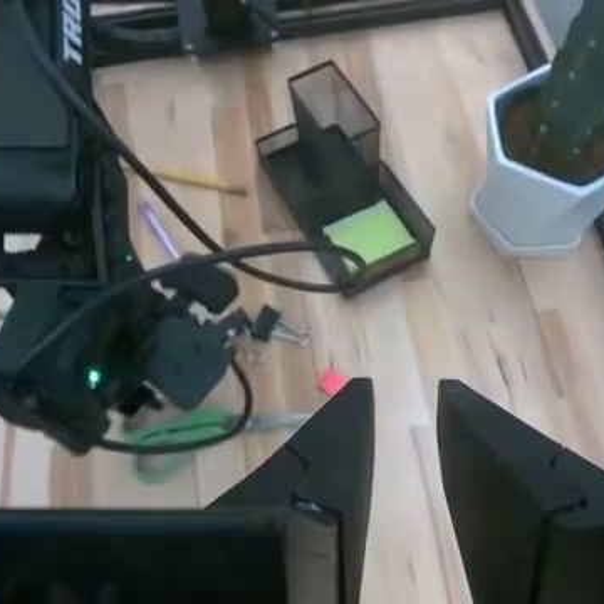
From the wrist camera view, is the white pot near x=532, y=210 on the gripper's left side? Reply YES or NO.
Answer: NO
how far forward must the claw go to be level with the white pot
Answer: approx. 39.5 centimetres
